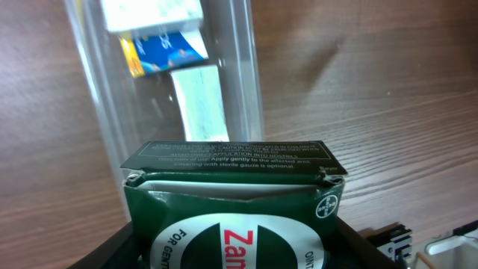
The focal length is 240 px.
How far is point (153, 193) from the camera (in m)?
0.066
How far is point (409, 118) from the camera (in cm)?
39.4
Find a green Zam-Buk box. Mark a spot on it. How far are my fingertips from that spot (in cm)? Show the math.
Where the fingertips would meet: pixel (238, 221), depth ≈ 9.5 cm
Green Zam-Buk box: pixel (233, 202), depth ≈ 6.5 cm
Forward = object depth - fingertip depth = 6.5 - 9.5 = -3.0 cm
Right of the fingertips ≈ -0.1 cm
Down from the fingertips ≈ -1.6 cm
Distance = √(forward² + right² + down²) = √((-3.0)² + (-0.1)² + (-1.6)²) = 3.4 cm
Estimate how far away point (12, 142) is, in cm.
25.8
